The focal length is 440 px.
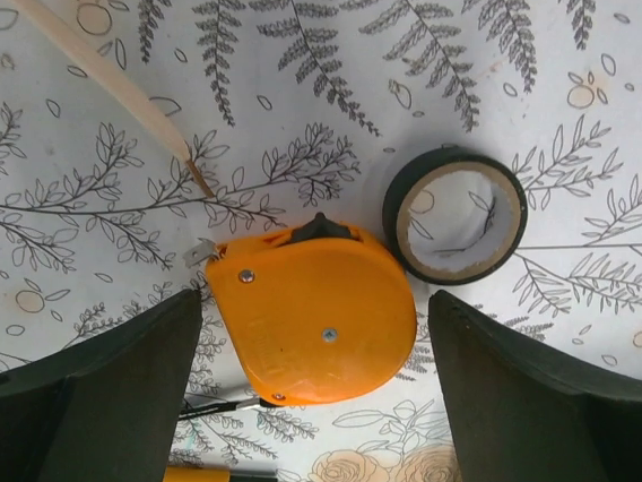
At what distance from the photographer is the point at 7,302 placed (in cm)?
14.7

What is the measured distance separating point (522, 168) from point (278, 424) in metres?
0.130

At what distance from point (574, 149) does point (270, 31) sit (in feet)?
0.323

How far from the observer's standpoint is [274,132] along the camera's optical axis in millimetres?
130

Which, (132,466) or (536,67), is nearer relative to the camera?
(132,466)

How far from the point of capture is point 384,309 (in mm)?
130

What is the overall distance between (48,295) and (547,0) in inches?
6.99

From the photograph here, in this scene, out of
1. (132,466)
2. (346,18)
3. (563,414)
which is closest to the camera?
(563,414)

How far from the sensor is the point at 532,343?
0.097 metres

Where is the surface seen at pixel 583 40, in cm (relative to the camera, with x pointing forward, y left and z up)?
(12.3, -7.5, 5.7)

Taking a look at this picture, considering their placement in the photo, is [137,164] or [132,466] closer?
[132,466]

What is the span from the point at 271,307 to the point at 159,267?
0.044m

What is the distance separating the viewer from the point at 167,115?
0.126 metres

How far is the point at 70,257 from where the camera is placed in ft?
0.465

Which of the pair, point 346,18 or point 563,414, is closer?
point 563,414

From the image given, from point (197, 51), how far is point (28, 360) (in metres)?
0.124

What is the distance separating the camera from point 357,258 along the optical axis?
124 mm

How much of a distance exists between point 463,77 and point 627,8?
0.157ft

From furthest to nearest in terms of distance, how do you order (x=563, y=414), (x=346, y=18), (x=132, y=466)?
1. (x=346, y=18)
2. (x=132, y=466)
3. (x=563, y=414)

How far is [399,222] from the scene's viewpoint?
13.0 cm

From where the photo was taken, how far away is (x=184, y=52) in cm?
12.0

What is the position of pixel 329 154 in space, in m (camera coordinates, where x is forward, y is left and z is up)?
(0.133, -0.003, 0.026)

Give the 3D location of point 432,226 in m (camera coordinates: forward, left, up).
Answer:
(0.143, -0.036, 0.005)
